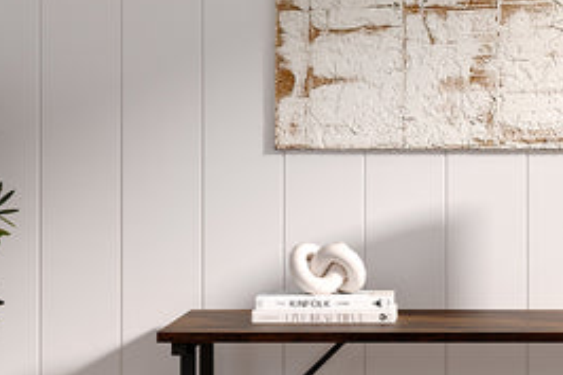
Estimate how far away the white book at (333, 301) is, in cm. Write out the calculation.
Opposite edges: (255, 301), (395, 299)
True size ≈ 27.5 cm
Size in the image = √((395 - 255)² + (301 - 299)²) = 140 px
Focal length ≈ 1640 px
Distance from the camera = focal length · true size / size in the image = 1640 · 27.5 / 140 = 322.1 cm
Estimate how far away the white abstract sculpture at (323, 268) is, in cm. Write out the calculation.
Opposite edges: (290, 268), (366, 268)
True size ≈ 15.4 cm
Size in the image = 366 - 290 = 76 px
Distance from the camera = focal length · true size / size in the image = 1640 · 15.4 / 76 = 332.3 cm
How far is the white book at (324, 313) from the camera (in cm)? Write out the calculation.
Opposite edges: (251, 311), (397, 311)
True size ≈ 28.5 cm
Size in the image = 397 - 251 = 146 px
Distance from the camera = focal length · true size / size in the image = 1640 · 28.5 / 146 = 320.1 cm
